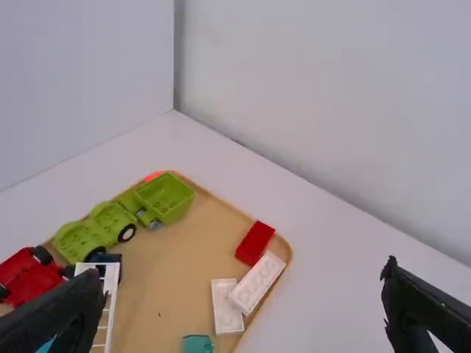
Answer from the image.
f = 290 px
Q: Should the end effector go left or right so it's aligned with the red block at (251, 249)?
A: right
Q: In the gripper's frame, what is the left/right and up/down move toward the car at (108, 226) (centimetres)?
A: 17.7 centimetres left; 15.0 centimetres down
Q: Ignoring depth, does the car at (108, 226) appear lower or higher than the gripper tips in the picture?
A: higher
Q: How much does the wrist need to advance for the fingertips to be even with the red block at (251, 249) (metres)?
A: roughly 0.242 metres
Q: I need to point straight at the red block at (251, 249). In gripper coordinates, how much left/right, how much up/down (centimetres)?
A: 1.2 centimetres right; 18.8 centimetres down
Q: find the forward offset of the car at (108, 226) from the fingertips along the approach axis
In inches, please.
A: roughly 9.6 inches
